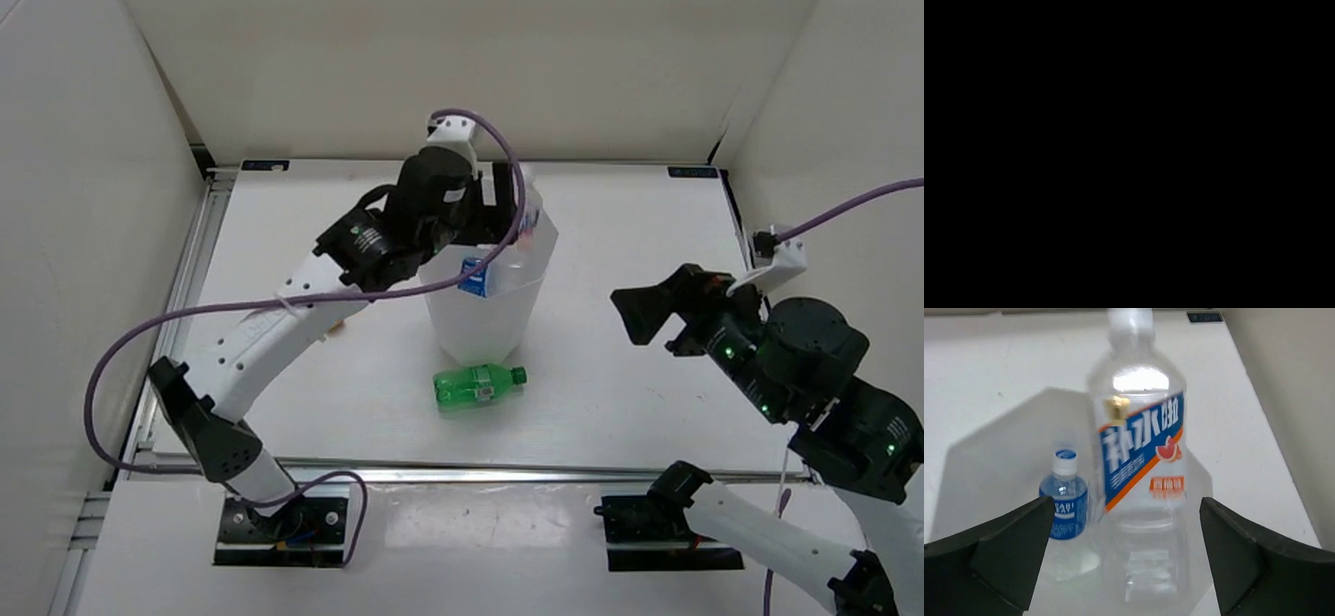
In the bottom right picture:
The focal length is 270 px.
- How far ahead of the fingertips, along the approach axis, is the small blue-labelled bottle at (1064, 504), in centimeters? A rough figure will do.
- About 9 centimeters along the axis.
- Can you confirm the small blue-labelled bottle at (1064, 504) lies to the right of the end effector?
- no
